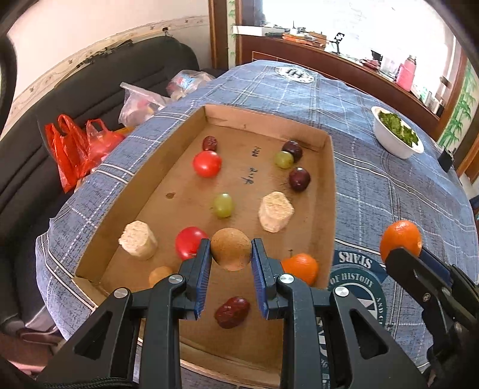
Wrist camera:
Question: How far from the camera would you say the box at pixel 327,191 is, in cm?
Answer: 18.9 centimetres.

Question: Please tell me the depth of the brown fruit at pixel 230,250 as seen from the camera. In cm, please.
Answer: 10.7 centimetres.

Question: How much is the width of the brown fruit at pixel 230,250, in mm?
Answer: 25 millimetres.

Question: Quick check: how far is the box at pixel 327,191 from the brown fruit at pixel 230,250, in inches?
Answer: 5.6 inches.

